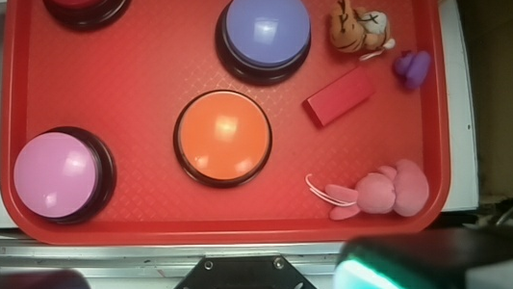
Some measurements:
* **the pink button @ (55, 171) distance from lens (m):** 0.249
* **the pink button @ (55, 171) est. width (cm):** 6.9
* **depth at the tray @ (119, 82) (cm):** 28.8
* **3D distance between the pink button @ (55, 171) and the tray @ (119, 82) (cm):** 9.9
